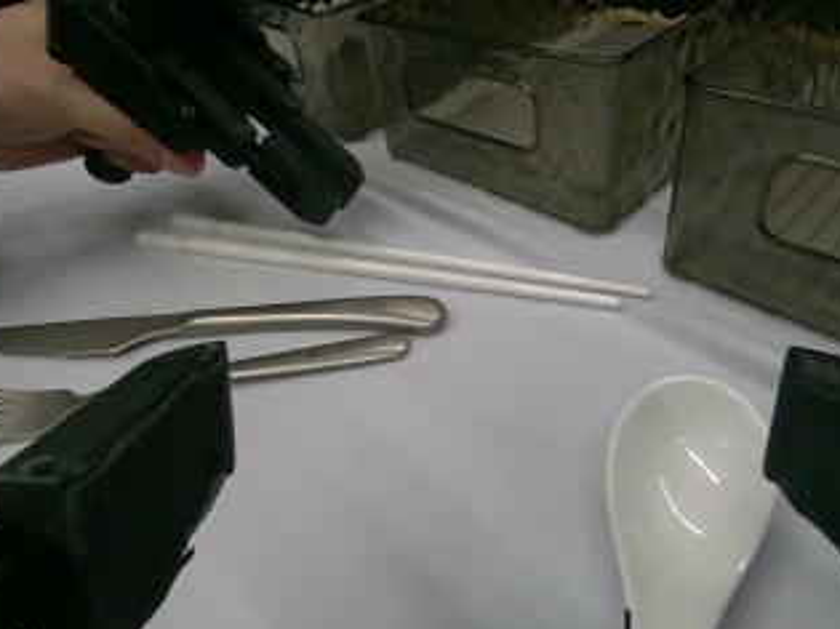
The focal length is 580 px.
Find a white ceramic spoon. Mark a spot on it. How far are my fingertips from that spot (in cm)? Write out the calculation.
Where the fingertips would meet: pixel (485, 353), depth ~ 11.2 cm
White ceramic spoon: pixel (689, 502), depth ~ 15.0 cm
Ahead = object depth - fingertip depth = 15.0 - 11.2 = 3.8 cm
Right of the fingertips ~ 5.6 cm
Down from the fingertips ~ 4.1 cm
Total distance = sqrt(ahead**2 + right**2 + down**2) = sqrt(3.8**2 + 5.6**2 + 4.1**2) = 7.9 cm
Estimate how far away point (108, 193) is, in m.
0.358
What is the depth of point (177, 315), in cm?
24.9
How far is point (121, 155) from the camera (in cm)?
27.1
